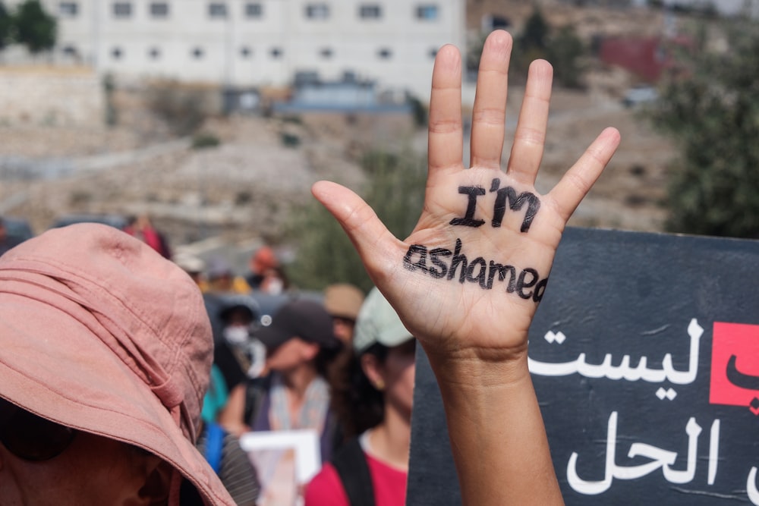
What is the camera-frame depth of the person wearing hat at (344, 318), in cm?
526.2
